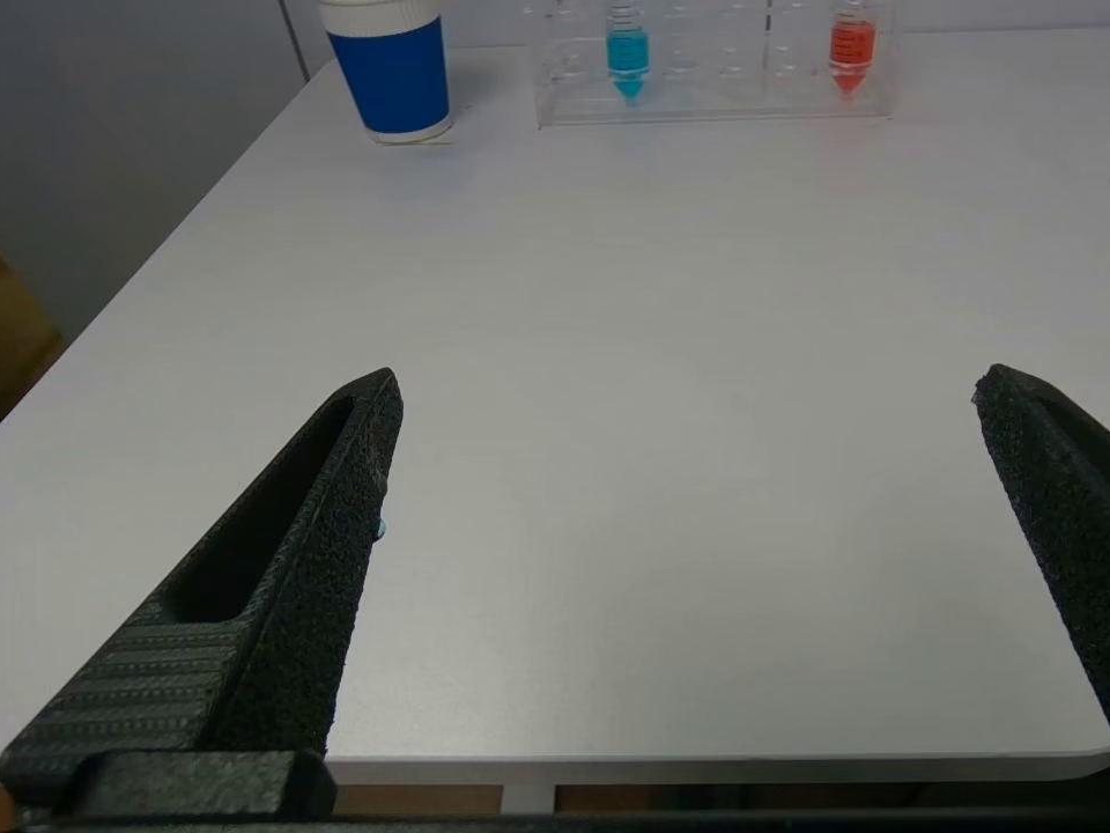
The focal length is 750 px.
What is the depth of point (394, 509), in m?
0.272
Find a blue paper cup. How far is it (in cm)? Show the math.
Pixel: (415, 85)
Endpoints: (344, 73), (444, 63)
Size in the image = √((444 − 344)² + (73 − 63)²) = 100 px
Real size ≈ 6.3 cm
Distance from the camera = focal length × real size / size in the image = 750 × 6.3 / 100 = 47.2 cm
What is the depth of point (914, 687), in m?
0.215
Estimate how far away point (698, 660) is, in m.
0.225
